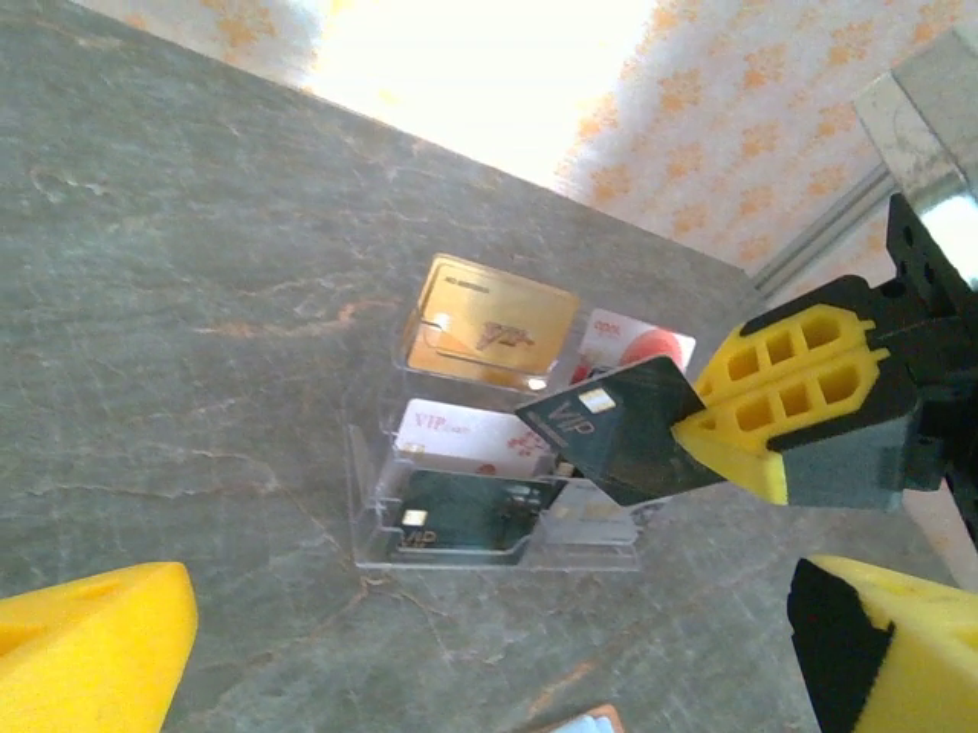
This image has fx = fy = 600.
Exercise: find the lateral displacement from the fingertips to the dark card seen at (612, 435). Tell me briefly.
Answer:
1.7 in to the right to line up with the dark card seen at (612, 435).
Give the depth of the dark card seen at (612, 435) relative to the camera. Tell me briefly.
Answer:
The dark card seen at (612, 435) sits about 8.2 in away.
